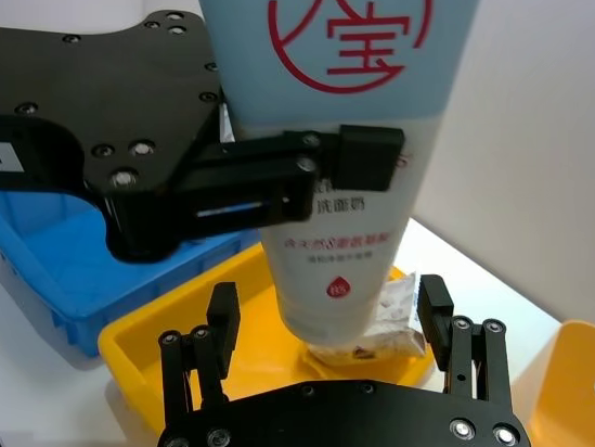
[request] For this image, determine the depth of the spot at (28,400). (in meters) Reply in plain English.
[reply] The spot at (28,400) appears at a camera distance of 0.319 meters.
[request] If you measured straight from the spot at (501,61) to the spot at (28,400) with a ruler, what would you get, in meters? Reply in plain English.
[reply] The vector from the spot at (501,61) to the spot at (28,400) has a length of 0.532 meters.
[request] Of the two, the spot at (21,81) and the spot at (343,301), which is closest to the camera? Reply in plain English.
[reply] In the depth comparison of the spot at (21,81) and the spot at (343,301), the closer one is the spot at (21,81).
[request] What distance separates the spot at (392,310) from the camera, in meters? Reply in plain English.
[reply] The estimated depth of the spot at (392,310) from the camera is 0.346 meters.
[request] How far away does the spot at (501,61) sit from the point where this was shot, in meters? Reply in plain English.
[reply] The spot at (501,61) has a depth from the camera of 0.446 meters.
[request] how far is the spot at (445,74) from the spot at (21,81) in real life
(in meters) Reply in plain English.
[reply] The straight-line distance between the spot at (21,81) and the spot at (445,74) is 0.106 meters.
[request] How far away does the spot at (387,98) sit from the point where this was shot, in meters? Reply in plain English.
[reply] The spot at (387,98) lies at roughly 0.107 meters from the camera.
